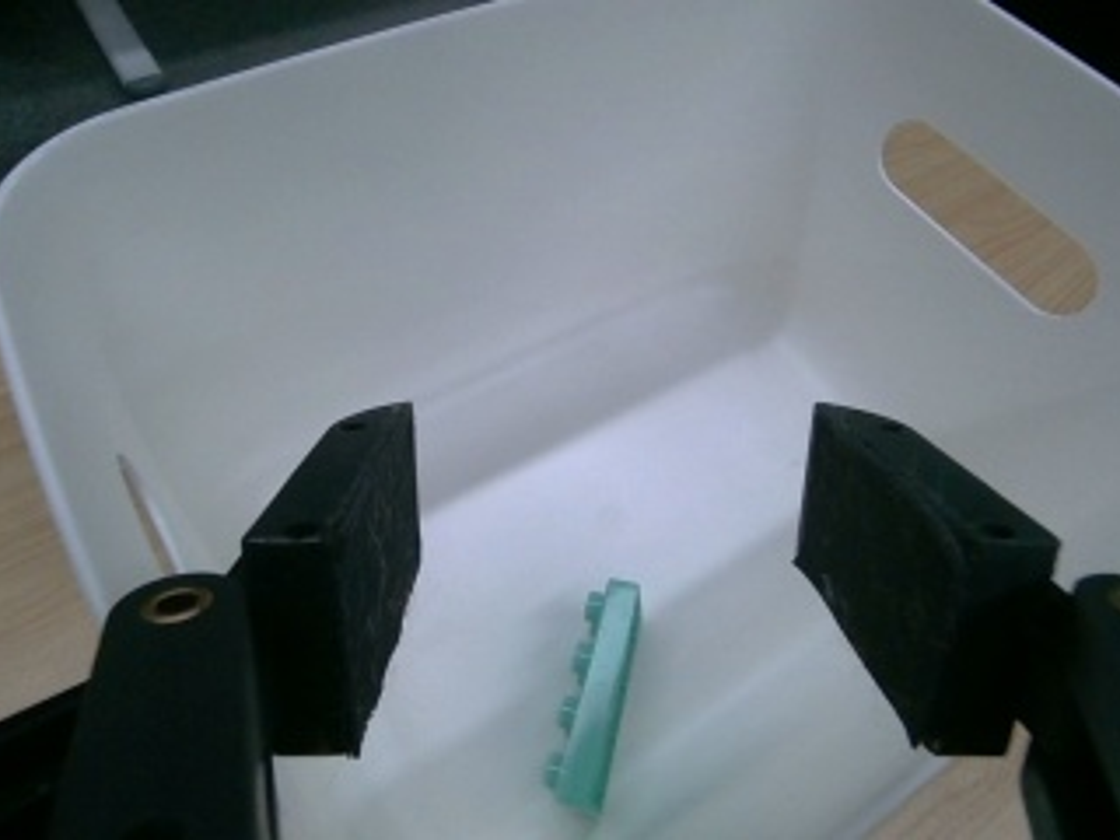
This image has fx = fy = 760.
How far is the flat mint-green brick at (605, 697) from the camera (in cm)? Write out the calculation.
Actual size ≈ 1.7 cm
Edges: (570, 690), (625, 702)
Size in the image = √((625 − 570)² + (702 − 690)²) = 56 px
Depth = focal length × actual size / size in the image = 760 × 1.7 / 56 = 23.1 cm
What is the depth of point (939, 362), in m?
0.272
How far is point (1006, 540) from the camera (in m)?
0.069
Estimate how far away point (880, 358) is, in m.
0.294
